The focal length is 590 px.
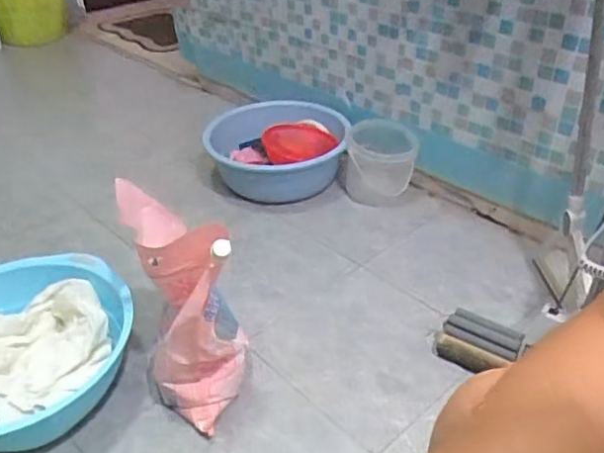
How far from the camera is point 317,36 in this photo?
147.8 centimetres

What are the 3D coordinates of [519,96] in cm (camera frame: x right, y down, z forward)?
(41.2, -24.6, 113.2)

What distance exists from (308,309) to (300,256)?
5.81 inches

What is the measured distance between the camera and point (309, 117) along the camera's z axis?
62.20 inches

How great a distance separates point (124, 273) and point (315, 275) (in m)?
0.398

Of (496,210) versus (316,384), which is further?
(496,210)

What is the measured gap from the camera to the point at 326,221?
4.352 ft

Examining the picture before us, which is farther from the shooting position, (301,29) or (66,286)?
(301,29)

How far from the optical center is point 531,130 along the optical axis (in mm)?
1134

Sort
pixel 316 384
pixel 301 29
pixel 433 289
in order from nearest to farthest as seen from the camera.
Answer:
pixel 316 384
pixel 433 289
pixel 301 29

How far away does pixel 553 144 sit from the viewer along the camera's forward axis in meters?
1.101

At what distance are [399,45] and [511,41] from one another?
0.849ft

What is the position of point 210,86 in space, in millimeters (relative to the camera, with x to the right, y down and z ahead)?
(-319, -486, 2067)

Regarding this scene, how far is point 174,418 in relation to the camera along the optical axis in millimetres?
894

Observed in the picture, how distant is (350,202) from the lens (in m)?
1.397

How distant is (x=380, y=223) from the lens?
1.316 m

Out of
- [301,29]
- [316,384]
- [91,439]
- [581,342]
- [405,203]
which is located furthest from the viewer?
[301,29]

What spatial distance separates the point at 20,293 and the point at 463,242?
2.813 feet

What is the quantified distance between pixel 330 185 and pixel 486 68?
1.437 feet

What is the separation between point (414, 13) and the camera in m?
1.206

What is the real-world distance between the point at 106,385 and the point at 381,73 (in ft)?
2.963

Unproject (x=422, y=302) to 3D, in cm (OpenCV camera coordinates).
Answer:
(22.4, 14.0, 110.4)

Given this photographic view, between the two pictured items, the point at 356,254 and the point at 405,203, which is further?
the point at 405,203
